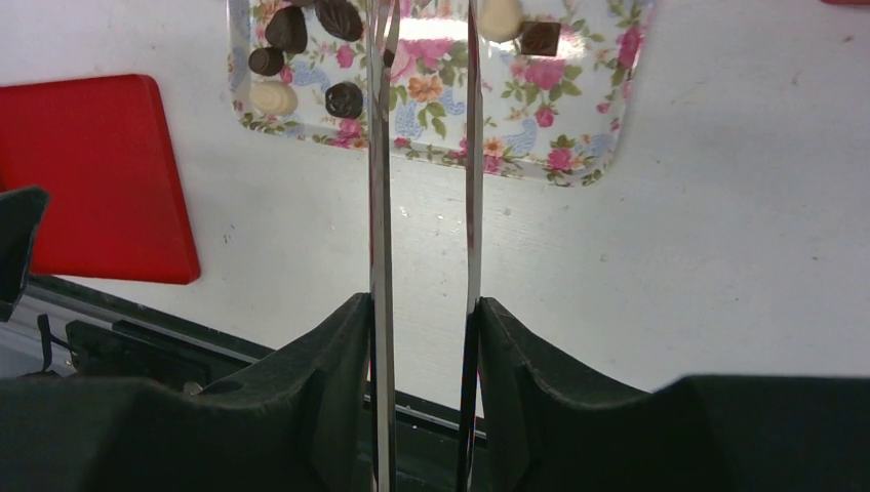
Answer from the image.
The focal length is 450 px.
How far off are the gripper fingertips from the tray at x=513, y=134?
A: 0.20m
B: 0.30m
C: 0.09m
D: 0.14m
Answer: A
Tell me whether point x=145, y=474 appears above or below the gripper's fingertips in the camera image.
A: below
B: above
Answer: A
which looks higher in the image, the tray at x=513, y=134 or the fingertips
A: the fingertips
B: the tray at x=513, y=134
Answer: B
